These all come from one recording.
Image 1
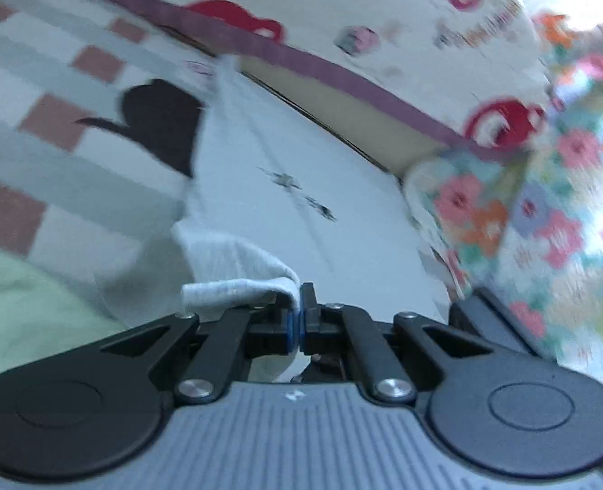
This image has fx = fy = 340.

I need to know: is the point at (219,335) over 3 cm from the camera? Yes
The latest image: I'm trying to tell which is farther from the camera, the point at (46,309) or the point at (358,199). It's the point at (358,199).
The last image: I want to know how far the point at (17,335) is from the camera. 14.2 cm.
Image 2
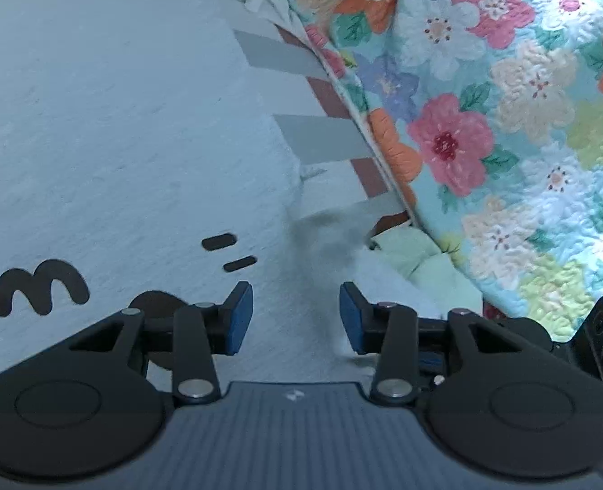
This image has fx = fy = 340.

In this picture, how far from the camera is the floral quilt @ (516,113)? Around 41.7 cm.
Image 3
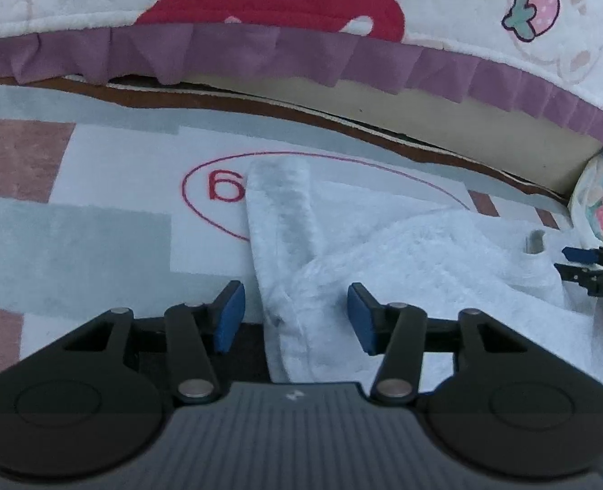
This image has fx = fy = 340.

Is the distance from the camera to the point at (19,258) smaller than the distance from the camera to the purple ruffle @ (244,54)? Yes
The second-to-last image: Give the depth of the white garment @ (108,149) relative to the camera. I'd estimate 18.9 cm.
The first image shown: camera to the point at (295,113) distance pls It's 65.4 cm away.
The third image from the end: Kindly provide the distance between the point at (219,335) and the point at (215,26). That's roughly 60.5 cm.
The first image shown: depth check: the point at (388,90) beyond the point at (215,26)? Yes
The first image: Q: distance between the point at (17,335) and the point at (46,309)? They're about 2.9 cm apart.
